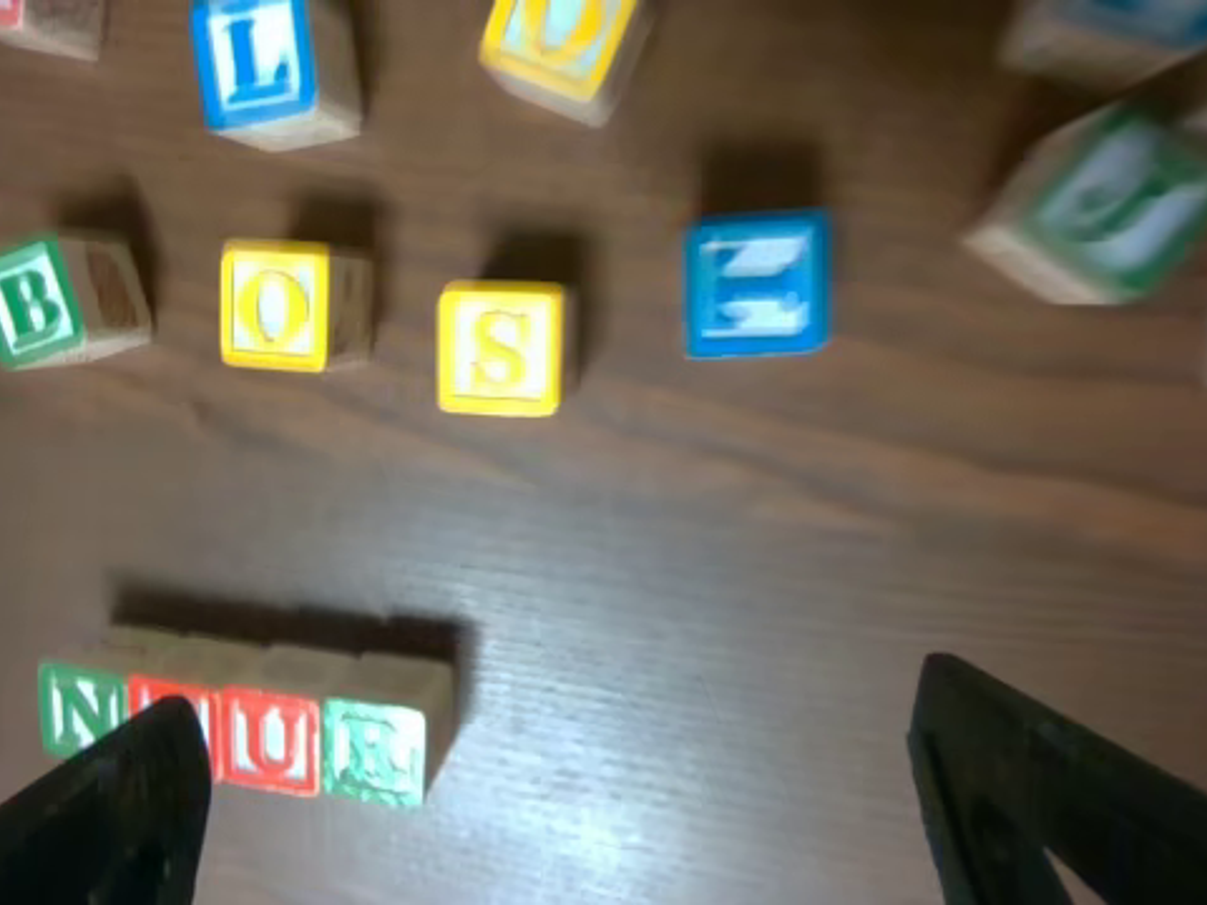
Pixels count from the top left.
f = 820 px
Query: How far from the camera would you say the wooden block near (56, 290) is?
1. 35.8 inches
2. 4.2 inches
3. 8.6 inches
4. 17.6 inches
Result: 3. 8.6 inches
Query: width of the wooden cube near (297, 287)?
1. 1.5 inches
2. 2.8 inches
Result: 1. 1.5 inches
